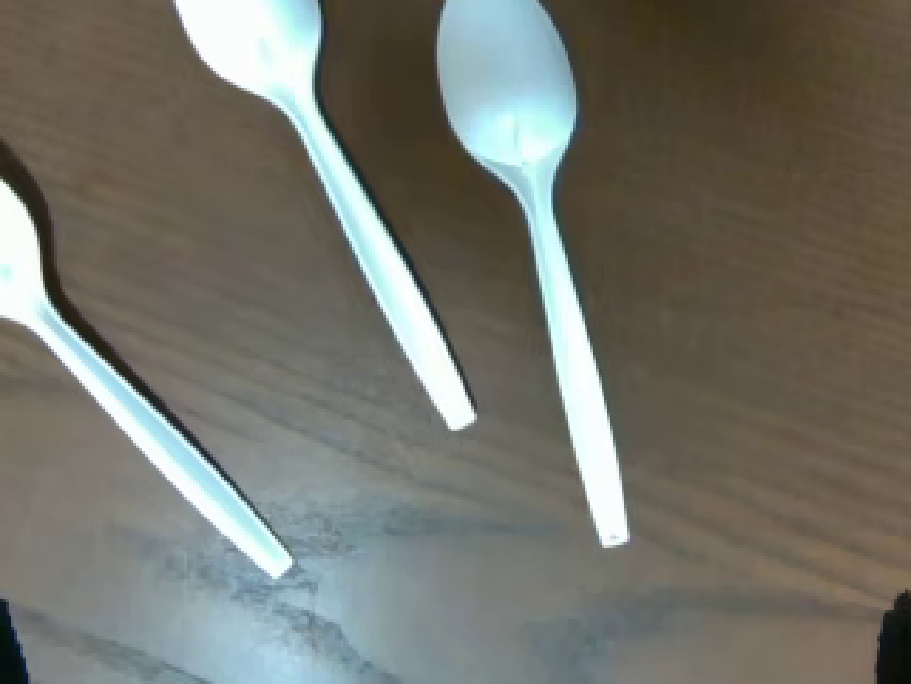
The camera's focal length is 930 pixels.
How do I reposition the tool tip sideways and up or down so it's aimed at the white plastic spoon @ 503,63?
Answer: The offset is 1.9 cm right and 2.4 cm up.
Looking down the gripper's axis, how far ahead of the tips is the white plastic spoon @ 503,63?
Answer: It's 19.5 cm.
